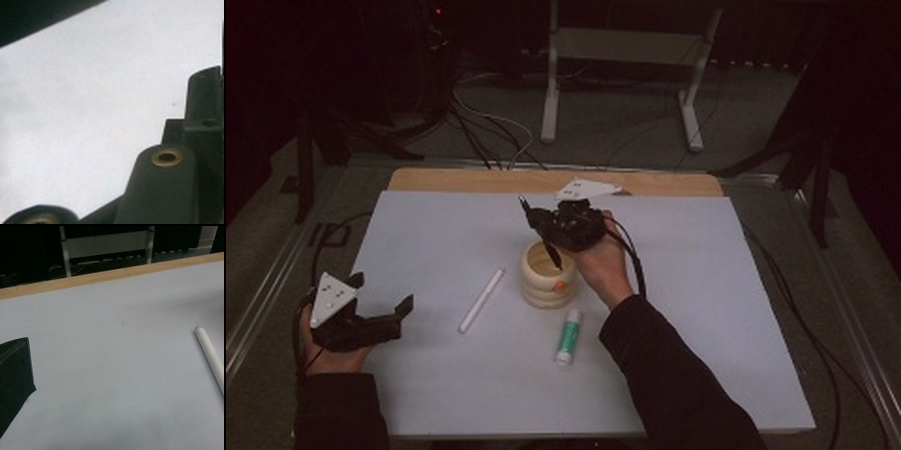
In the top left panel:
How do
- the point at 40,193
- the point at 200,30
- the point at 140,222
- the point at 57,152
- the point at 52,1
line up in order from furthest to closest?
the point at 52,1 → the point at 200,30 → the point at 57,152 → the point at 40,193 → the point at 140,222

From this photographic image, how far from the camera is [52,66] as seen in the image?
1.330 ft

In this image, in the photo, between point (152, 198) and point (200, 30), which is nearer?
point (152, 198)

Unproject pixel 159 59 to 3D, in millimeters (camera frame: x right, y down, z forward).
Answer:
(47, -52, 372)

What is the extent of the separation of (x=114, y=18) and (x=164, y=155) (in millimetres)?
387

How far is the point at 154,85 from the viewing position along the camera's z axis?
1.148ft

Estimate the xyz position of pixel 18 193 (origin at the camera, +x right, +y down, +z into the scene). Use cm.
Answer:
(-6.6, 6.0, 30.9)

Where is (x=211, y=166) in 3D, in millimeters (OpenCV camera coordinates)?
(20, 11, 75)

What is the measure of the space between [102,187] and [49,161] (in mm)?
55

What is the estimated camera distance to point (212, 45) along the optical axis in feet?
1.203

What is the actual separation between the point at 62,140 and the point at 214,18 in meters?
0.206

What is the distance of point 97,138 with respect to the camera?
1.064 ft

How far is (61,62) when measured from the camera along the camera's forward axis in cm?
40.7

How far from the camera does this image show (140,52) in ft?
1.271

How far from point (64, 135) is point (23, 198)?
6.0 centimetres

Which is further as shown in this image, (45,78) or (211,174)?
(45,78)

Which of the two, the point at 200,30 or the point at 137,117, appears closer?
the point at 137,117

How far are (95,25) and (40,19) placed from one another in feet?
0.616

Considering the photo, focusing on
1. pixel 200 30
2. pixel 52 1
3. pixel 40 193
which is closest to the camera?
pixel 40 193

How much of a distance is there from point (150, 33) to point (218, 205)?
344 mm

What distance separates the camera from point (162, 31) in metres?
0.401

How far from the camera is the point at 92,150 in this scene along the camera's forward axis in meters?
0.318

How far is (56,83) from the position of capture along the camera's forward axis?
1.266ft
